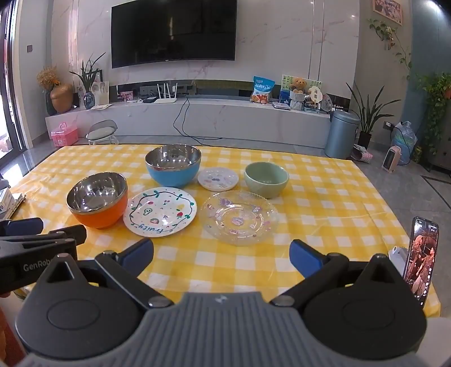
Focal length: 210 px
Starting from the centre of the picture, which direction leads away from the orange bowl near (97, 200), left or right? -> Right.
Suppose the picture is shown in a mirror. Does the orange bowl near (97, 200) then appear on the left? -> No.
